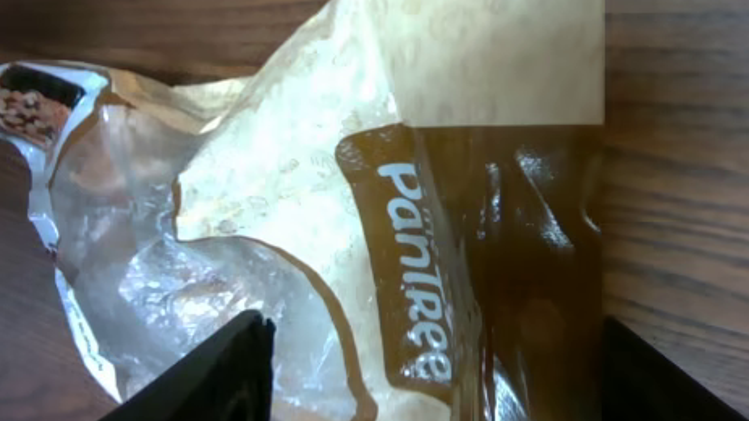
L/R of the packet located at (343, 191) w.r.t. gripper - Left
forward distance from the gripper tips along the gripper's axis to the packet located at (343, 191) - 4.7 cm
